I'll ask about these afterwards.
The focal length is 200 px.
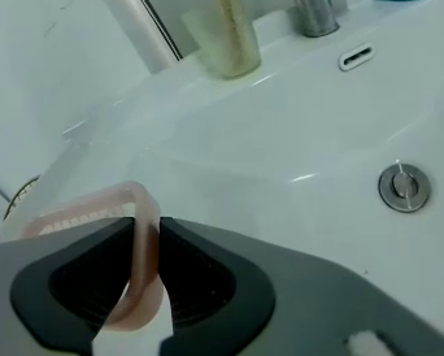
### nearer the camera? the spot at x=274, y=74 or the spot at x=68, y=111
spot at x=274, y=74

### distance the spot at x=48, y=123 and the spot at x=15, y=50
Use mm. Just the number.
205

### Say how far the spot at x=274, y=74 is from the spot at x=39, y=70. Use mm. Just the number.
451

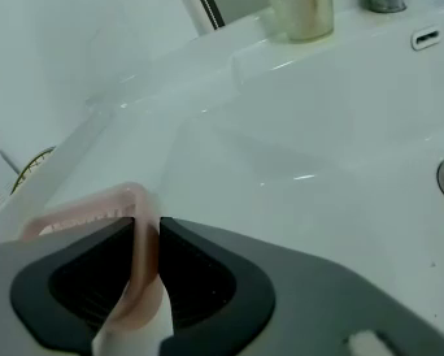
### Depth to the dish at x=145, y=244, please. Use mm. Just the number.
101

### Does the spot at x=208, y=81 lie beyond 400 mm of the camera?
no

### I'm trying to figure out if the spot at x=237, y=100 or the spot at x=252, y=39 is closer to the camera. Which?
spot at x=237, y=100

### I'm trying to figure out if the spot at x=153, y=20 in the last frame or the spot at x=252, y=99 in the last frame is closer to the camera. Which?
spot at x=252, y=99 in the last frame

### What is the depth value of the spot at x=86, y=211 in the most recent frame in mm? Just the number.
118

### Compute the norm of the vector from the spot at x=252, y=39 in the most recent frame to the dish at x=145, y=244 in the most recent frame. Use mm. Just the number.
278

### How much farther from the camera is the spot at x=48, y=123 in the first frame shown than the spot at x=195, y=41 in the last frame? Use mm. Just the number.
94

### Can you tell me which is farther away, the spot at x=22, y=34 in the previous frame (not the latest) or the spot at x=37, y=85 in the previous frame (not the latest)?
spot at x=37, y=85 in the previous frame (not the latest)

